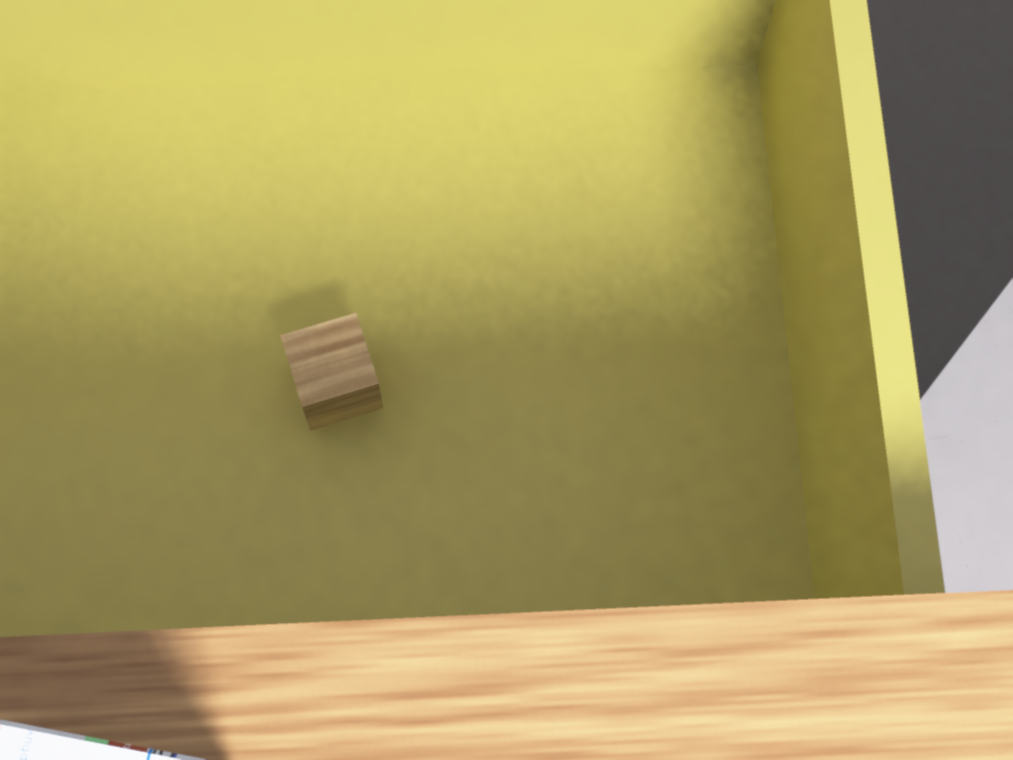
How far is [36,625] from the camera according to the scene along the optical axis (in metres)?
0.417

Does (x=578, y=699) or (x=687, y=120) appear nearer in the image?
(x=578, y=699)

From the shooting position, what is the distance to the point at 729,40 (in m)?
0.455

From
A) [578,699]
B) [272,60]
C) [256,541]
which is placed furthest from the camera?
[272,60]

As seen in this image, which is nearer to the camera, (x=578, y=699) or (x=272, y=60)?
(x=578, y=699)

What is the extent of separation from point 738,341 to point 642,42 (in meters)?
0.083

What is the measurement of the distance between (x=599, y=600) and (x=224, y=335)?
117mm

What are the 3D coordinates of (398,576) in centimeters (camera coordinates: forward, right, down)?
(42.2, -2.6, 4.8)

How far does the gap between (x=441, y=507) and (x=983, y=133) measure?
595 mm

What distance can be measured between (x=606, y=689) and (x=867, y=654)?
45mm

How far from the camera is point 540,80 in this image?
0.466 metres

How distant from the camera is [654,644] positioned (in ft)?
0.968

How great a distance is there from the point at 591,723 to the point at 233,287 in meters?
0.195

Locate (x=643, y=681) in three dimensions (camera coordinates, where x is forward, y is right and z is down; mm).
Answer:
(293, 23, 51)

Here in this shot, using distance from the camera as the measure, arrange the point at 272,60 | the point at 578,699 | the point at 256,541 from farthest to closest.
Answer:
the point at 272,60
the point at 256,541
the point at 578,699

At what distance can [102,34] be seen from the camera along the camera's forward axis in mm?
437

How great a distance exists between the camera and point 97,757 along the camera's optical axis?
253 millimetres

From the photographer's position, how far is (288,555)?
1.388 ft

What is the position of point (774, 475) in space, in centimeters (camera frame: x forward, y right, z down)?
(43.1, 6.7, 2.4)

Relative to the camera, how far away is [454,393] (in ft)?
1.434

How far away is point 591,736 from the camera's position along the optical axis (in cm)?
29.0

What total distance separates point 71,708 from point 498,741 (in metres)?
0.072
